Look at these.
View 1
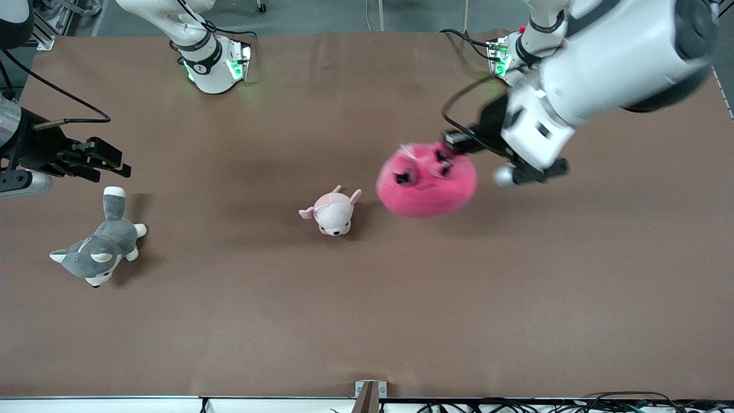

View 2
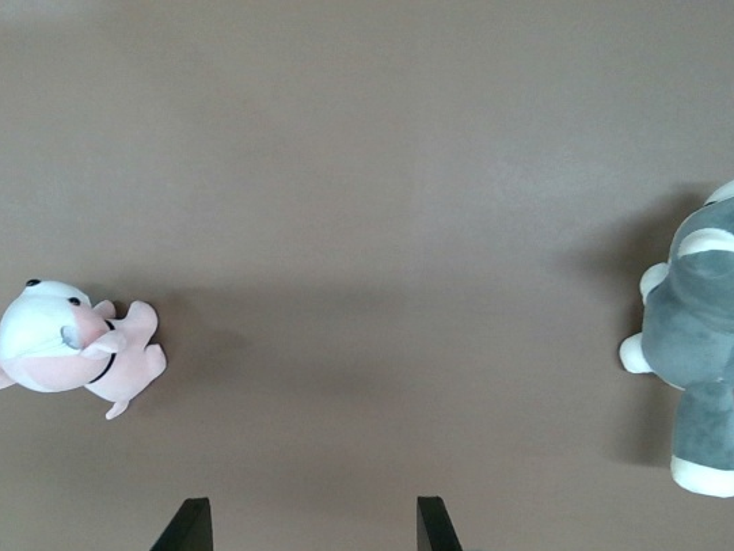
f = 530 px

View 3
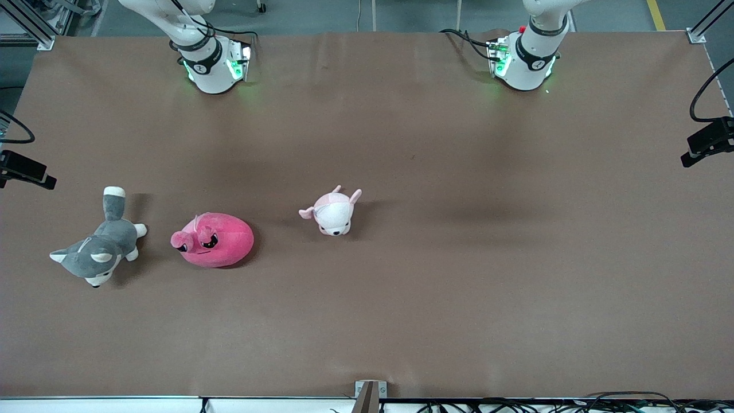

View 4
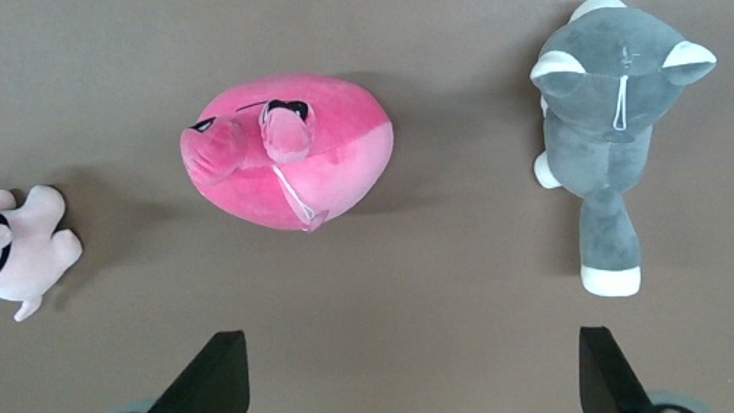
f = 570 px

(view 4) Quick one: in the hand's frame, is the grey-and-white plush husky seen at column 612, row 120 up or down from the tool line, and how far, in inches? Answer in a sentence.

That's 1.4 in up, gripper frame.

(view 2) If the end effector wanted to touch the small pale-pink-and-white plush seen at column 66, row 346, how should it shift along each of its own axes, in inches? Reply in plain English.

10.0 in left, 0.1 in up and 13.4 in forward in the gripper frame.

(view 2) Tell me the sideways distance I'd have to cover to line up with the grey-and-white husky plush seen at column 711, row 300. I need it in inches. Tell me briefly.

Looks like 11.6 in right.

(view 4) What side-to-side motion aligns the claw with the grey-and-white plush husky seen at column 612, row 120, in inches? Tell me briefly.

Should be 5.6 in right.

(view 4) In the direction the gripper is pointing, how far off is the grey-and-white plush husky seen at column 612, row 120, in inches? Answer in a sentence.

It's 11.6 in.

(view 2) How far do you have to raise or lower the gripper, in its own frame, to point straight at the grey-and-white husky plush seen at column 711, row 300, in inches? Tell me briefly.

Estimate: 2.1 in up.

